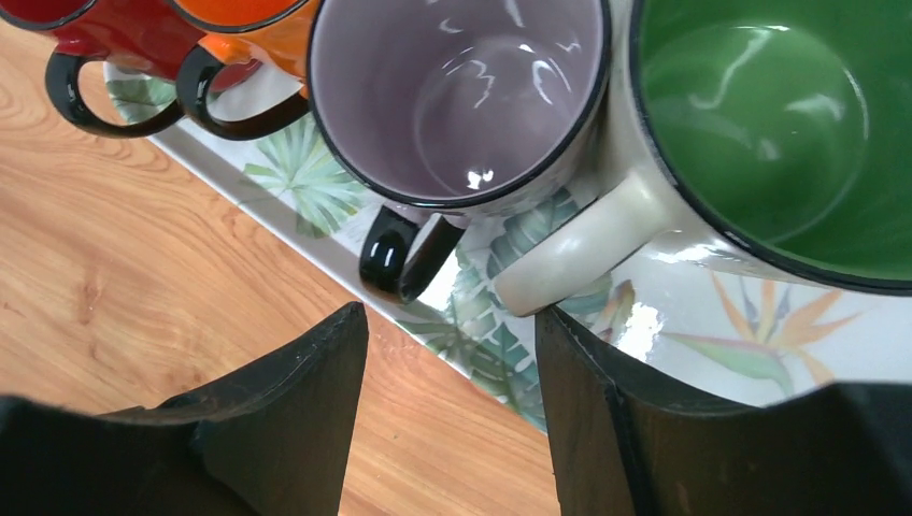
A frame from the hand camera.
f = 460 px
Prompt: Which way could the orange mug slide in the image and risk hitting the handle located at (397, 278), right or left?
Response: right

Prompt: Suppose the orange mug and the handle switched positions. On which side of the orange mug would the handle then be, right or left?
Response: left

Prompt: Does moving the leaf-print tray located at (755, 338) to the image centre require decreasing its x-coordinate?
Response: yes

